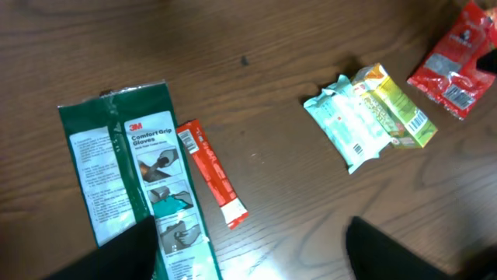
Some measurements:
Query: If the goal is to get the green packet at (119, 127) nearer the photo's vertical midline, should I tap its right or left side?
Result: left
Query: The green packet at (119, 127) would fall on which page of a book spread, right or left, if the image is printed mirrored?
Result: right
